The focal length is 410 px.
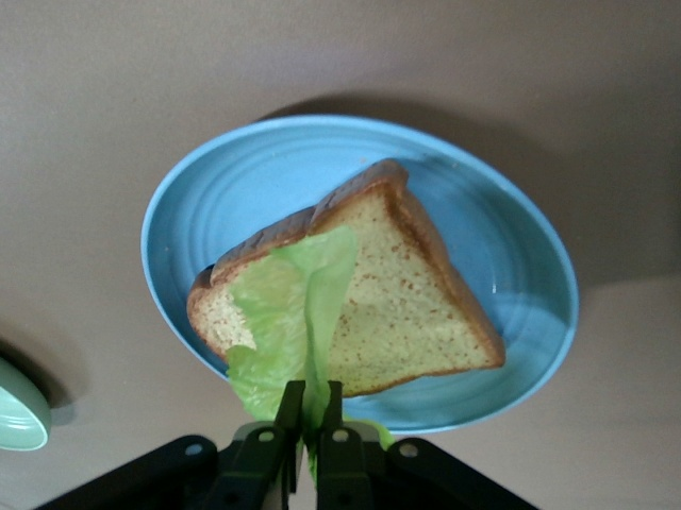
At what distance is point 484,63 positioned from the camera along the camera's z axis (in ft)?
0.453

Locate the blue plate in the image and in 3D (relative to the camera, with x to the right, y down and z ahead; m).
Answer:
(512,256), at (0.071, 0.000, 0.172)

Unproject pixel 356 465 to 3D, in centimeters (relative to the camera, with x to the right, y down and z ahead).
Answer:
(0.3, 5.3, 10.3)

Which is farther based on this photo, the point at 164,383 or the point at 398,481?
the point at 164,383

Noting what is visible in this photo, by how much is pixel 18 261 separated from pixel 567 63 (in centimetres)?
31.8

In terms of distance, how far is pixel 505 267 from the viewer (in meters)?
0.177

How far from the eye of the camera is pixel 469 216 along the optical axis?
0.165 metres

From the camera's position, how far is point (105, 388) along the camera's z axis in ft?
1.169

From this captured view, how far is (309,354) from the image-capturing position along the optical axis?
0.134m

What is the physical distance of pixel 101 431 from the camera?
425mm

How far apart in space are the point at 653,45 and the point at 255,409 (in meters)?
0.181

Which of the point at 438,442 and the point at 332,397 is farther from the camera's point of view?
the point at 438,442

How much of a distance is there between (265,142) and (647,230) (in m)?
0.156

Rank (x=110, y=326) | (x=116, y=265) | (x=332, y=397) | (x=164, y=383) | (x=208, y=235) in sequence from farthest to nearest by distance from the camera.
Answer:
(x=164, y=383)
(x=110, y=326)
(x=116, y=265)
(x=208, y=235)
(x=332, y=397)

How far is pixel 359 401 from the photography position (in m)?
0.237

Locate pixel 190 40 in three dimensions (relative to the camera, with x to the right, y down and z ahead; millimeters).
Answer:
(-57, -81, 153)

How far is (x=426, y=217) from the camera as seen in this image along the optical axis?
0.167m

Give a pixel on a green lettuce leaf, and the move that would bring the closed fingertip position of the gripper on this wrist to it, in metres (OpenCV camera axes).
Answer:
(287, 319), offset (-0.010, -0.036, -0.010)

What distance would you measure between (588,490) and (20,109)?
1.399ft
